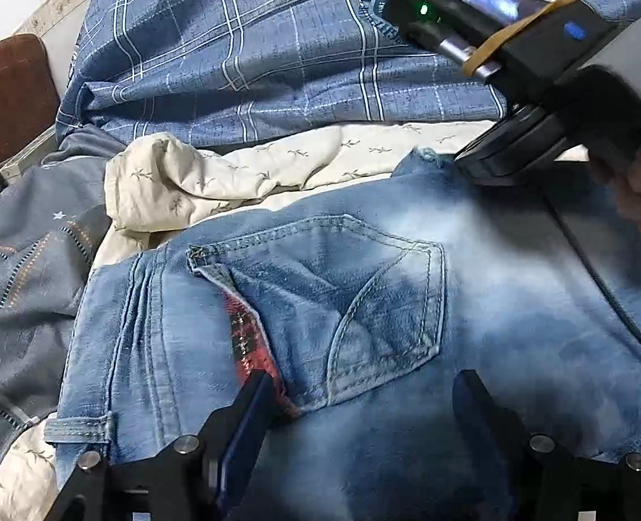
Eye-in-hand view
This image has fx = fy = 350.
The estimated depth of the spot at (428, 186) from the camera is 0.21 m.
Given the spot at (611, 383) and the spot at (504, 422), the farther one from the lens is the spot at (611, 383).
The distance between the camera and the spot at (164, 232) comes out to 0.32 m.
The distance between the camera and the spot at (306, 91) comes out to 0.39 m.
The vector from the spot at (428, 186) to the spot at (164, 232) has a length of 0.25 m.
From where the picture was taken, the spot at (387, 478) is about 0.10 m away.
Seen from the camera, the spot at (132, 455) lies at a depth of 0.11 m.
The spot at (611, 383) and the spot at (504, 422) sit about 0.08 m from each other.
